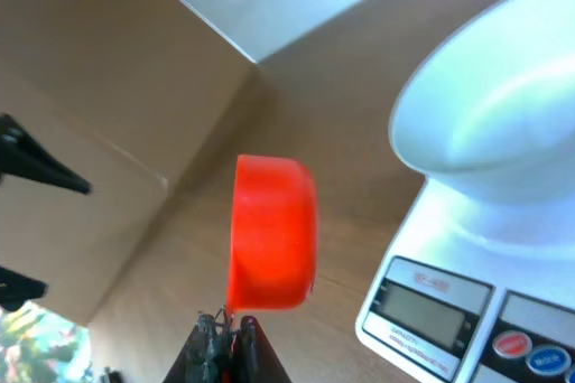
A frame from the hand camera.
how big is the red plastic scoop lengthwise
Tell me briefly. -> It comes to about 0.041 m.
How far should the jaws open to grab the red plastic scoop? Tell me briefly. -> Around 0.021 m across.
How far is the red plastic scoop at x=274, y=252 away from the scale at x=478, y=315? Tell me briefly. -> About 0.159 m apart.
Tell me the distance from the viewpoint to the scale. Tell me briefly. -> It's roughly 0.188 m from the lens.
